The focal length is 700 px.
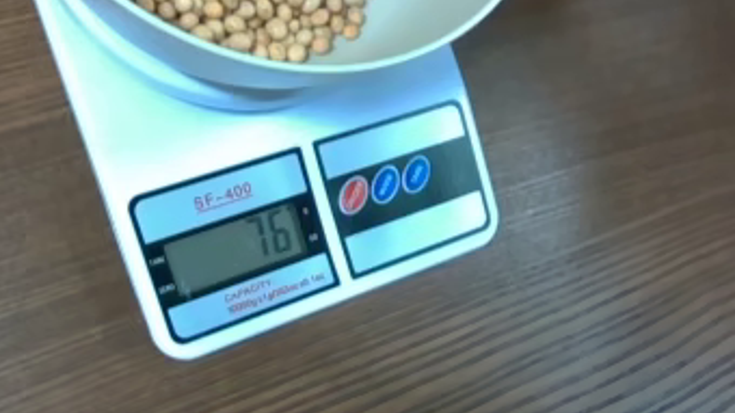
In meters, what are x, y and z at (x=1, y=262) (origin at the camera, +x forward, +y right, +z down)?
(0.238, -0.130, 0.020)

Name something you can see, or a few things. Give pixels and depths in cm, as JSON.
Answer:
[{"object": "display", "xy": [241, 254], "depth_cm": 25.5}]

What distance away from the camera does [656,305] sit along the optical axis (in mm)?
346

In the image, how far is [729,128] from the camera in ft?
1.248

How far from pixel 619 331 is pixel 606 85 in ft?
0.387

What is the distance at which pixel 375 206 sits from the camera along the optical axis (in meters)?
0.279

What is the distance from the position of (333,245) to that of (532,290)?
0.102m

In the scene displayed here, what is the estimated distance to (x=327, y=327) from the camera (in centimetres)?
28.1

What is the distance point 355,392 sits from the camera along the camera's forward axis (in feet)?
0.922

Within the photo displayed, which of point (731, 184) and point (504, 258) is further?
point (731, 184)

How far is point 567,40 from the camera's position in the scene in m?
0.349

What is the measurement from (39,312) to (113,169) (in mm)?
59

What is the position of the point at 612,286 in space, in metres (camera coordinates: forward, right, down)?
(0.337, 0.114, 0.038)

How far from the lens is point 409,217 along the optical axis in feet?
0.935

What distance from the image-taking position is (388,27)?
24.9 cm

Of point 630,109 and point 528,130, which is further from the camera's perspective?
point 630,109

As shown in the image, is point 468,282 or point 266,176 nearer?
point 266,176

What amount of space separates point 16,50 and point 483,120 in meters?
0.195
